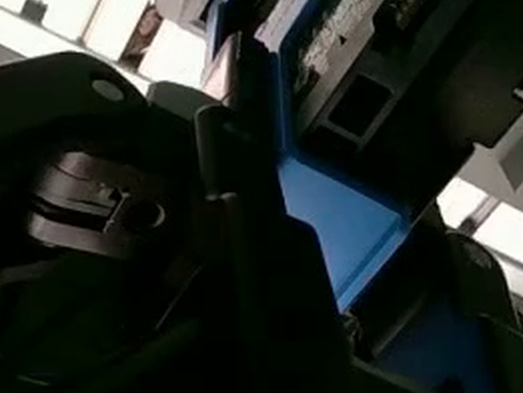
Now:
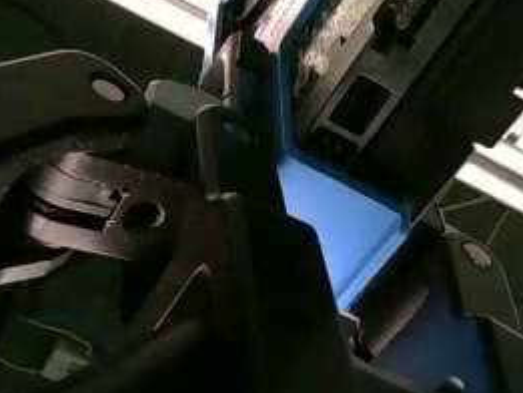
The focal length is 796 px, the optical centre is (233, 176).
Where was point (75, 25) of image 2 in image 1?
hidden
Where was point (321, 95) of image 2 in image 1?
moved
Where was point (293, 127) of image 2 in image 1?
moved
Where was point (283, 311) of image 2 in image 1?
on the gripper
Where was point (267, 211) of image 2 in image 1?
on the gripper
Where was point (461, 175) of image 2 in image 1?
out of view
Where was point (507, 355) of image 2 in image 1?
on the gripper
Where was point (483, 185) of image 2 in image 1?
out of view
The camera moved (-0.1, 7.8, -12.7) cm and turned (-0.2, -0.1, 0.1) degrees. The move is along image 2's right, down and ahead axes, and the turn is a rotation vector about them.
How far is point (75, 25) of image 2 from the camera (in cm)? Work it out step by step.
Match in image 1: hidden, so can't triangulate
Depth by eye ≈ 134.2 cm
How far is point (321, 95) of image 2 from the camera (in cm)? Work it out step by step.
Match in image 1: it moved, so can't triangulate
Depth by eye ≈ 13.1 cm
